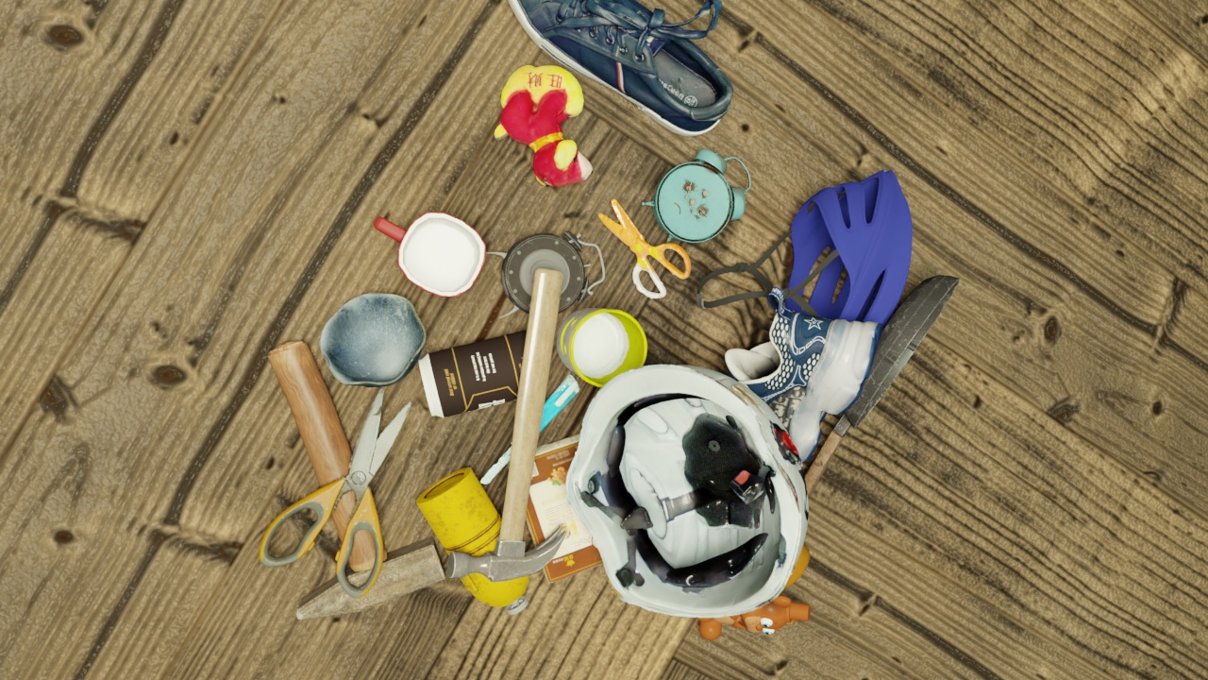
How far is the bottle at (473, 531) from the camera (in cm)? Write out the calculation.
Opposite edges: (440, 479), (518, 612)
Real span parallel to the image plane ≈ 17.0 cm
Span in the image = √((518 - 440)² + (612 - 479)²) = 154 px
Focal length ≈ 870 px
Distance = focal length · real span / span in the image = 870 · 17.0 / 154 = 96.0 cm
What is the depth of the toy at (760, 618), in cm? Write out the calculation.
Opposite edges: (701, 637), (808, 604)
Real span parallel to the image plane ≈ 13.0 cm
Span in the image = √((808 - 701)² + (637 - 604)²) = 112 px
Distance = focal length · real span / span in the image = 870 · 13.0 / 112 = 101.0 cm
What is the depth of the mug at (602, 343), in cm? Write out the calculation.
Opposite edges: (556, 346), (648, 346)
Real span parallel to the image plane ≈ 10.0 cm
Span in the image = 648 - 556 = 92 px
Distance = focal length · real span / span in the image = 870 · 10.0 / 92 = 94.6 cm
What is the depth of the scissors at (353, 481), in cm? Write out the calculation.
Opposite edges: (408, 402), (342, 588)
Real span parallel to the image plane ≈ 20.7 cm
Span in the image = √((408 - 342)² + (588 - 402)²) = 197 px
Distance = focal length · real span / span in the image = 870 · 20.7 / 197 = 91.4 cm
